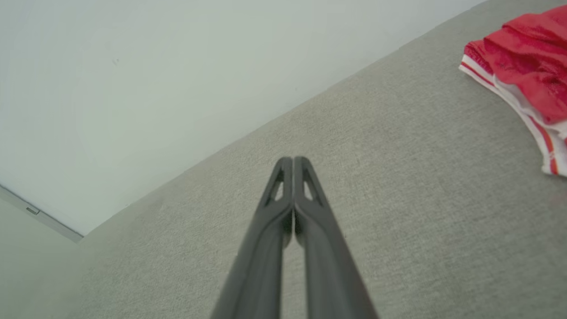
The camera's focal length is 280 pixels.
The segment joining the point at x=112, y=292 and the garment located at x=566, y=79 has a length of 51.4 cm.
Subtracting the depth of the point at x=538, y=185 from that of the point at x=112, y=292 gives 20.1 cm.
Between the point at x=110, y=130 and the point at x=538, y=185, the distance is 85.7 cm.
Out of the point at x=153, y=291 and the garment located at x=566, y=79, the one further from the camera is the point at x=153, y=291.
The point at x=456, y=97 appears at a camera distance of 25.5 cm.
In the real scene, the point at x=456, y=97 and the point at x=153, y=291 are separated by 38.3 cm, point to point.
From where the picture was taken, the point at x=467, y=138 is about 21.8 cm away.
